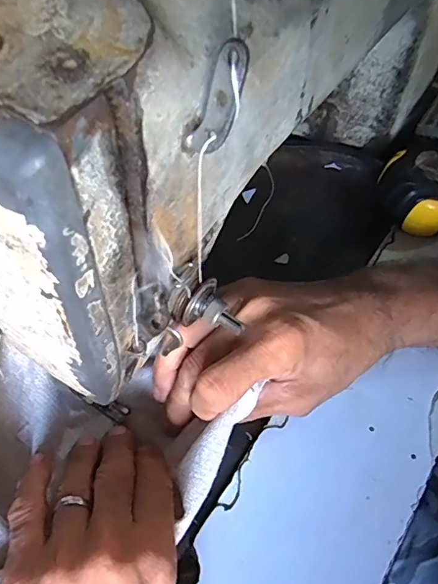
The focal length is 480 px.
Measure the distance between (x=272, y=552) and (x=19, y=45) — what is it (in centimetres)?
26.4

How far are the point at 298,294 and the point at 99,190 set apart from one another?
0.185m

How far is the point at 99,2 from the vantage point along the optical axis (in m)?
0.110

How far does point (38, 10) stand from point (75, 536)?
0.655 feet

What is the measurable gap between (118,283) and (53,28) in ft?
0.210

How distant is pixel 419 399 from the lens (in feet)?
1.034

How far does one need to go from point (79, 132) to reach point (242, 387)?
0.170 metres

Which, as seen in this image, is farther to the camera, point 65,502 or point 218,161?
point 65,502

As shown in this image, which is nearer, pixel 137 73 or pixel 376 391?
pixel 137 73

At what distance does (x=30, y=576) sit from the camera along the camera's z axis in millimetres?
188

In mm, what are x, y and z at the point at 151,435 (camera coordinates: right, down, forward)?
(-42, 90, 288)

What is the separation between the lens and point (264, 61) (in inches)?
5.86

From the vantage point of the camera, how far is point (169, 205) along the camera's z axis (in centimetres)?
14.2

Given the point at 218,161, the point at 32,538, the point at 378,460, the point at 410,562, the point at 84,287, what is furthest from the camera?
the point at 410,562

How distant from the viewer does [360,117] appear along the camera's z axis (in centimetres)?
38.7

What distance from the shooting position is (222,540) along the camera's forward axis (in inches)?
10.27

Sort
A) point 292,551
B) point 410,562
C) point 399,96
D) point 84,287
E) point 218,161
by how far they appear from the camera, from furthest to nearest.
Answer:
point 410,562, point 399,96, point 292,551, point 218,161, point 84,287

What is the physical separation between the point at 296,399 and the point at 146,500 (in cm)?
9.9

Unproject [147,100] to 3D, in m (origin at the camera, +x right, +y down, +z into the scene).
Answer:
(-0.016, -0.042, 0.107)

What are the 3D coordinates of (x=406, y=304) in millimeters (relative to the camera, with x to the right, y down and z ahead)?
(111, 8, 290)

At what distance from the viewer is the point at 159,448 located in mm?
284

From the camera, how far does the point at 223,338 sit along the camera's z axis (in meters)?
0.259

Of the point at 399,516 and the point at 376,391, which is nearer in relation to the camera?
the point at 399,516
